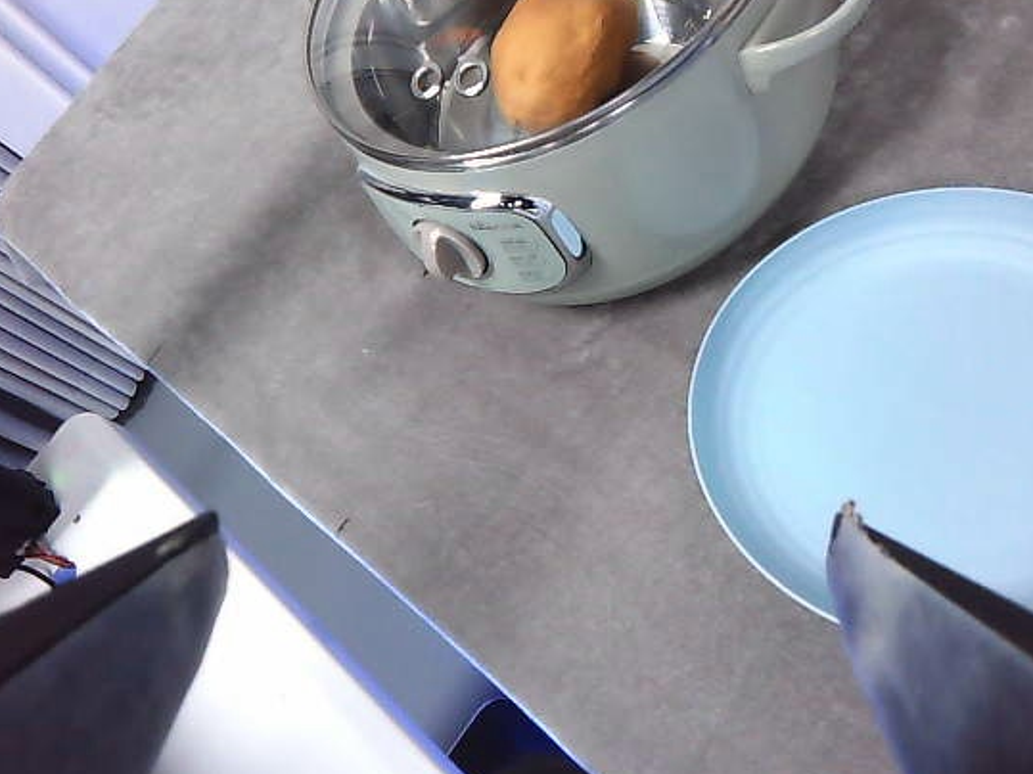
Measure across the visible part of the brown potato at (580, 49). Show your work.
Actual size ≈ 6.2 cm
Endpoints: (504, 22), (622, 64)
Size in pixels = √((622 - 504)² + (64 - 22)²) = 125 px
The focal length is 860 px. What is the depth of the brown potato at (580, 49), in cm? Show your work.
Depth = focal length × actual size / size in pixels = 860 × 6.2 / 125 = 42.7 cm
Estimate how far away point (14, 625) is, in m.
0.09
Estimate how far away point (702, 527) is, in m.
0.39
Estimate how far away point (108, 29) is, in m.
1.37
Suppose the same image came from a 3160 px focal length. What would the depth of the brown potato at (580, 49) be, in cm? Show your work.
Depth = focal length × actual size / size in pixels = 3160 × 6.2 / 125 = 156.7 cm
